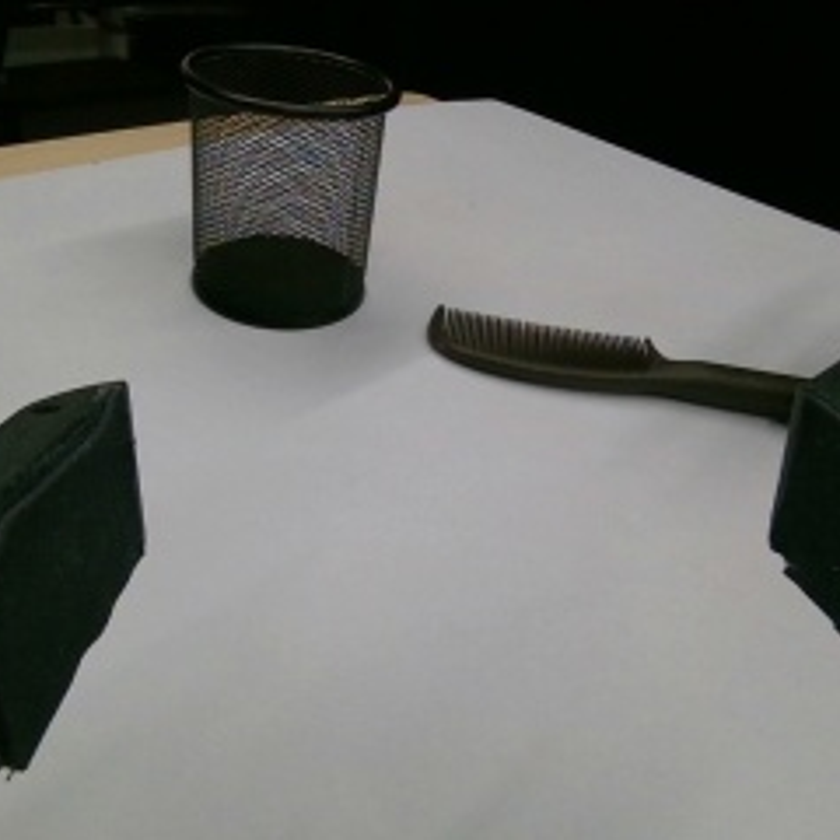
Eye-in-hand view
**Suppose the comb was accidentally set down in the cup's spot. To return it, should it go left or right in this view?**
right

**If the arm was aimed at the cup but stopped at the comb, on which side of its target did it miss, right or left?**
right

**Which is nearer to bumping into the bottom border of the picture: the comb or the cup?**
the comb

